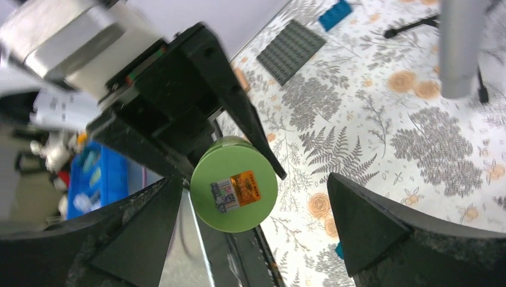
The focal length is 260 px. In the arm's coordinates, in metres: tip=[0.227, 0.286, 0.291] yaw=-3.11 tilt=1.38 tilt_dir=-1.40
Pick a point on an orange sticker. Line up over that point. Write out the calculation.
Orange sticker: at (237, 191)
Spot straight below the gripper: (254, 178)
Gap right in the picture ≈ -0.005 m
Gap up in the picture ≈ -0.009 m
Picture right, in the arm's axes = (cos(yaw), sin(yaw)) = (cos(-3.11), sin(-3.11)) = (-1.000, -0.032)
Picture up, in the arm's axes = (-sin(yaw), cos(yaw)) = (0.032, -1.000)
Move = gap right * picture right + gap up * picture up = -0.005 * (-1.000, -0.032) + (-0.009) * (0.032, -1.000) = (0.005, 0.009) m
Target = tip + move = (0.227, 0.286) + (0.005, 0.009) = (0.232, 0.295) m
Length of the move = sqrt(0.005^2 + 0.009^2) = 0.010 m
Lined up before the move (within 0.02 m)? 0.010 < 0.02, so yes
